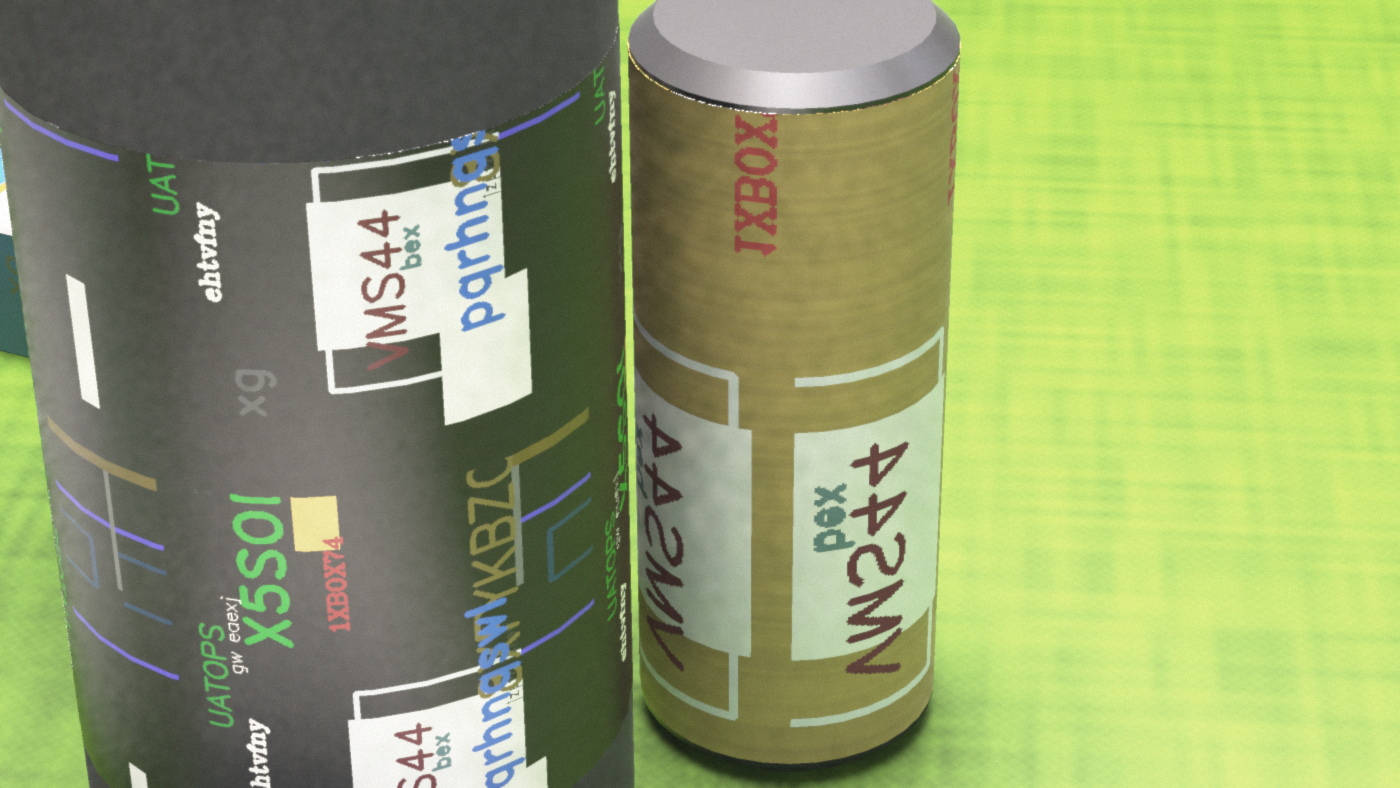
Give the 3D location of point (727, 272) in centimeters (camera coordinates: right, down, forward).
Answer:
(0.4, -1.9, 47.3)

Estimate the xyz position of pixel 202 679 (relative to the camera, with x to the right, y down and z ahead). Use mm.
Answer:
(-71, 41, 431)

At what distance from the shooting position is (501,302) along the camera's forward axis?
407mm

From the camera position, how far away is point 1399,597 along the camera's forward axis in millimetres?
571

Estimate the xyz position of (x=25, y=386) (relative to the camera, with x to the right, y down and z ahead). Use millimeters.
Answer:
(-144, -2, 642)

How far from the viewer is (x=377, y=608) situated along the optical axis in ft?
1.384

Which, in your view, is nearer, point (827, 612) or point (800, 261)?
point (800, 261)

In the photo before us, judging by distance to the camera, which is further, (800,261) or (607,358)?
(800,261)

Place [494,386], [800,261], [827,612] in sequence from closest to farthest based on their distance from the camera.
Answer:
[494,386]
[800,261]
[827,612]

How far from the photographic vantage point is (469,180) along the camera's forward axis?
1.296 ft

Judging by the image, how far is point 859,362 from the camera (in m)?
0.481

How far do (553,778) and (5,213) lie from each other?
0.808 ft

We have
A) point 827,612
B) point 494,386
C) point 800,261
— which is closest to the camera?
point 494,386

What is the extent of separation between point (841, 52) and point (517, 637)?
0.104 m

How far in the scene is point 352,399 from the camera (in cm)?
40.4

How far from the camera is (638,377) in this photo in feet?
1.652

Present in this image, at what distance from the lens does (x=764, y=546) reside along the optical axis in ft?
1.632

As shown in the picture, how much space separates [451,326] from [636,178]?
0.086 m

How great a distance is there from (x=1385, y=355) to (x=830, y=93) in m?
0.235

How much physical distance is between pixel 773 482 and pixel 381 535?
0.094m

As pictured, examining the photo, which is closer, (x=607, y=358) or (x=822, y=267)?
(x=607, y=358)

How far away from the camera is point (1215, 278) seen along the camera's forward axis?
0.680 meters

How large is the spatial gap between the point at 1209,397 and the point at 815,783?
0.515 ft
